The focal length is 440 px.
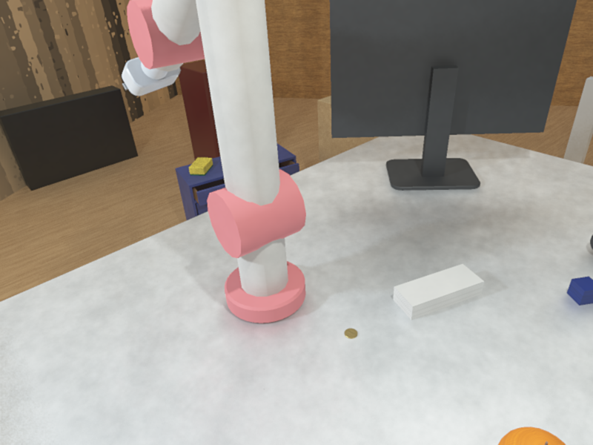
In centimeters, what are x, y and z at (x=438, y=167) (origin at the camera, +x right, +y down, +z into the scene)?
(36.0, -14.0, 112.4)

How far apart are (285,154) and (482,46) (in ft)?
4.119

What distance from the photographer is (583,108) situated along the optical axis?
2148mm

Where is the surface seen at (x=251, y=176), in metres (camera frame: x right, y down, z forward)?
(-0.064, -0.065, 0.630)

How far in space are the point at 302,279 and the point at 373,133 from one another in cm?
49.9

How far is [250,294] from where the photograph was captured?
0.754 m

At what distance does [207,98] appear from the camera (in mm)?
2698

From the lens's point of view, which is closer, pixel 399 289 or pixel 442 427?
pixel 442 427

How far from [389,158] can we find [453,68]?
33.2cm

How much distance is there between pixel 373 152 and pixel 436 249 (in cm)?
50.0

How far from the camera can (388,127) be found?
1.105m

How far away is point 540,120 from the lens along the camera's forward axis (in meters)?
1.069

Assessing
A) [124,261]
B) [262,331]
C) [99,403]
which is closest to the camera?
[99,403]

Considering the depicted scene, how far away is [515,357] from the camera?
65.6 centimetres

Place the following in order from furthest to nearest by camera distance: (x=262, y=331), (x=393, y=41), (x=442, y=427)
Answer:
(x=393, y=41)
(x=262, y=331)
(x=442, y=427)

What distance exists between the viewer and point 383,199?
1.072m

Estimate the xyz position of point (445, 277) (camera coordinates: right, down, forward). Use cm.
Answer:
(25.9, 9.6, 77.2)

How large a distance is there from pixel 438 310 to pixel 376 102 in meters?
0.548

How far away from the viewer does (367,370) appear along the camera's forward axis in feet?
2.137

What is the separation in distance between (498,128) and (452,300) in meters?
0.546

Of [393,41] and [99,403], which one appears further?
[393,41]

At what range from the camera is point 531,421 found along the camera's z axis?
56.9 centimetres

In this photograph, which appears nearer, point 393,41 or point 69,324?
point 69,324
